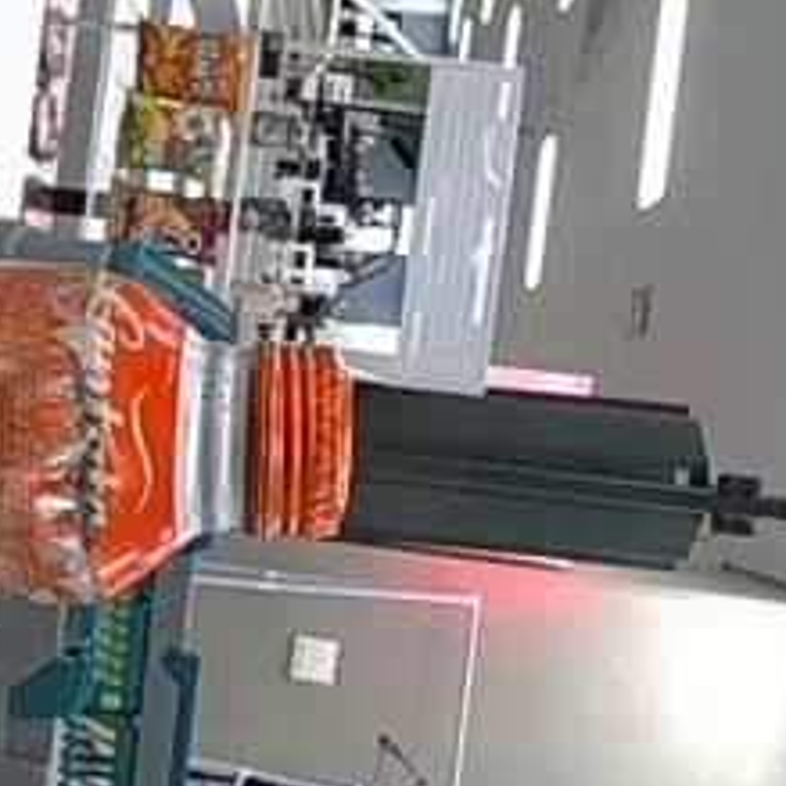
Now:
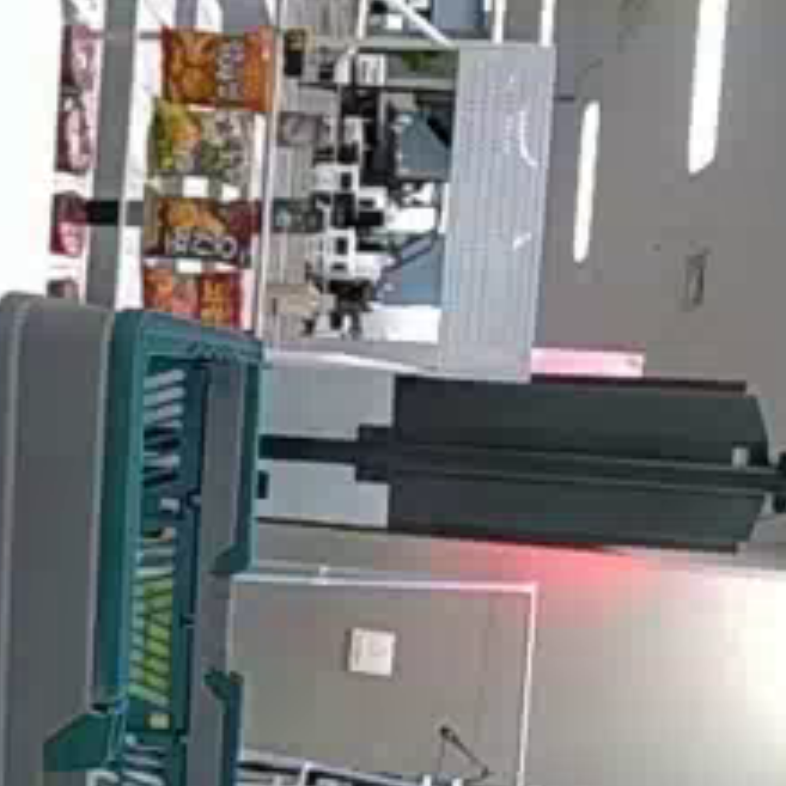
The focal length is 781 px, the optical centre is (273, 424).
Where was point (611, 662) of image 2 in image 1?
[548, 676]
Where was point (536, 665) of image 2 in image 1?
[475, 678]
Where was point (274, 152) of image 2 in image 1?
[245, 151]
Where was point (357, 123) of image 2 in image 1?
[321, 140]
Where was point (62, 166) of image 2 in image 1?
[32, 151]
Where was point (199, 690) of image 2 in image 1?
[154, 670]
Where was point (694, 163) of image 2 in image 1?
[644, 200]
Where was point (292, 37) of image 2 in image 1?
[270, 38]
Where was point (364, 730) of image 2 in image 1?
[303, 738]
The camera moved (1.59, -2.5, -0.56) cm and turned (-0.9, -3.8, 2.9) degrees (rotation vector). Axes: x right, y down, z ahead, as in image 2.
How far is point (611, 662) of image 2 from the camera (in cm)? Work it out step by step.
In image 1: (548, 676)
Lens distortion: small
With the camera's turn undone = (548, 676) rotated by (0.9, 3.8, -2.9) degrees = (619, 653)
Disparity in y = 653 - 662 = -9 px, too small to triangulate
Depth by eye ≈ 218.8 cm
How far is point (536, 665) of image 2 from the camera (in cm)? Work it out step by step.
In image 1: (475, 678)
Lens distortion: small
With the camera's turn undone = (475, 678) rotated by (0.9, 3.8, -2.9) degrees = (543, 657)
Disparity in y = 657 - 665 = -8 px, too small to triangulate
Depth by eye ≈ 222.3 cm
